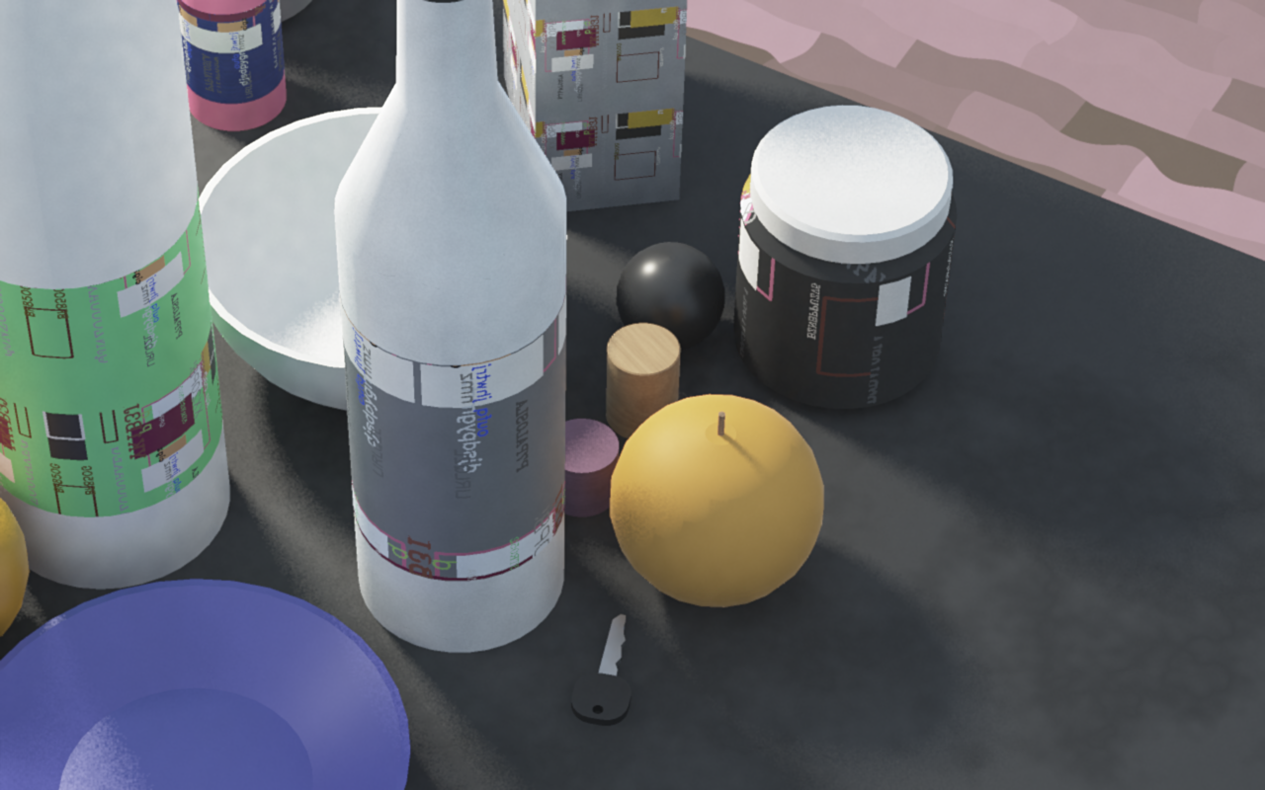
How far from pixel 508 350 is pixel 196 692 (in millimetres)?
187

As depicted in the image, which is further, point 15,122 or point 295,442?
point 295,442

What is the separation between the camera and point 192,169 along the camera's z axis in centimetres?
108.1

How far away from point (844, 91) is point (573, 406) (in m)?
1.46

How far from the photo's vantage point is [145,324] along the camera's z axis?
1089mm

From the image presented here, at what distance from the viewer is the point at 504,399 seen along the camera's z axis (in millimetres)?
1068

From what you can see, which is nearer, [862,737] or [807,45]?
[862,737]

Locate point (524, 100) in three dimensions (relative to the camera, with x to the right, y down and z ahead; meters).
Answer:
(-0.044, -0.121, 1.310)

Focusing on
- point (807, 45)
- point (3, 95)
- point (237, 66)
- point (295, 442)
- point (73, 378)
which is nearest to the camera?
point (3, 95)

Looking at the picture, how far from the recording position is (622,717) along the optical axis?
44.79 inches

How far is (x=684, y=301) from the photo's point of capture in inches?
48.63

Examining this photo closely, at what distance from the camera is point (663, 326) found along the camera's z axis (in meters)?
1.24

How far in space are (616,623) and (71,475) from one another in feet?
0.67

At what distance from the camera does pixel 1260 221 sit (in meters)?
2.57

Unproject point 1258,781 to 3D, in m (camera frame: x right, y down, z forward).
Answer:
(0.220, 0.136, 1.126)

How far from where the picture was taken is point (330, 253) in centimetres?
128.5

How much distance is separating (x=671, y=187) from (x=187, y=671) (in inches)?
12.18

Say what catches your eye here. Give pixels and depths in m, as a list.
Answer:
- cylinder (589, 466): 1.189 m
- jar (844, 257): 1.183 m
